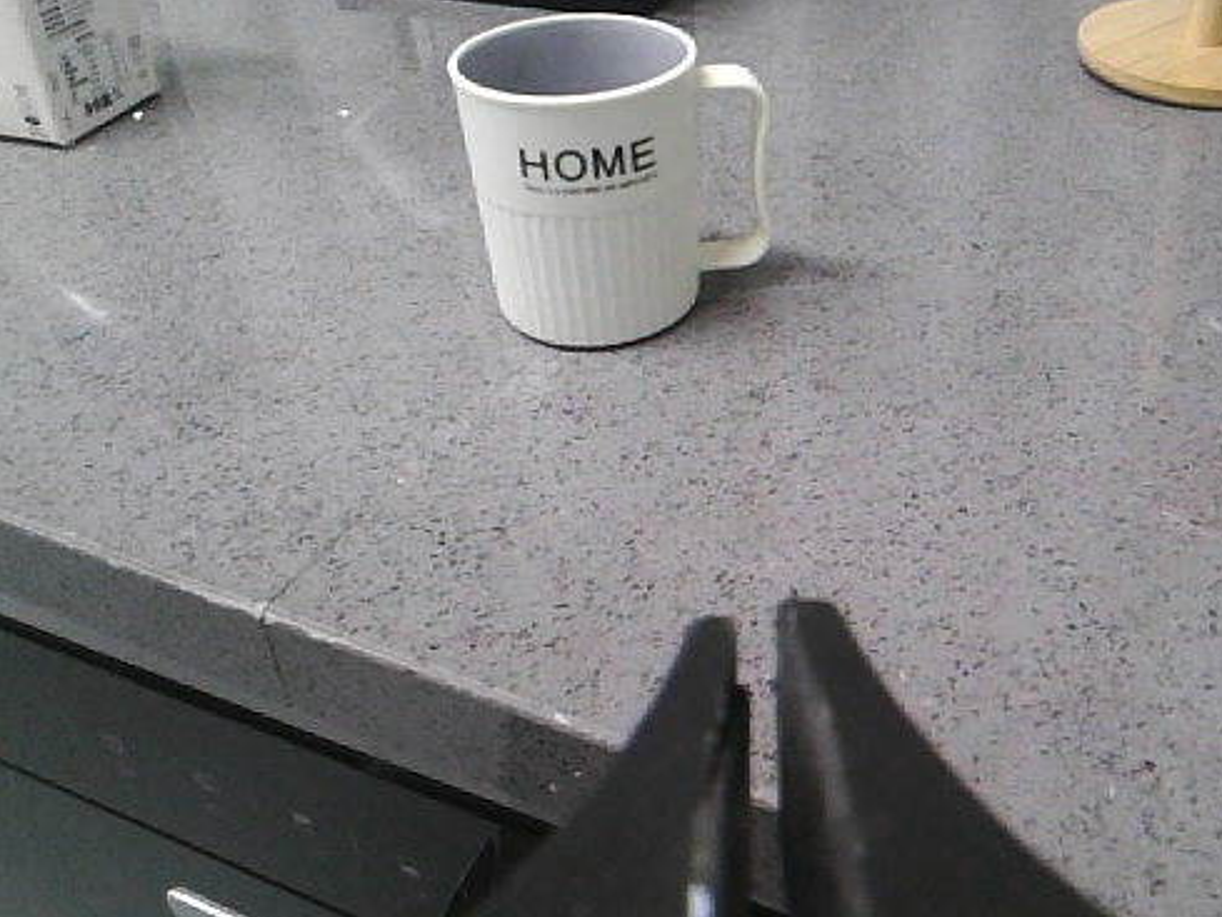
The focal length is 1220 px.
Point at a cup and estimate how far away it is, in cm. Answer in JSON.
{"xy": [576, 103], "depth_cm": 35.2}
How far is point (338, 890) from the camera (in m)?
0.439
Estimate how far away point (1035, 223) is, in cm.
48.6
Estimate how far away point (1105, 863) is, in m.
0.250
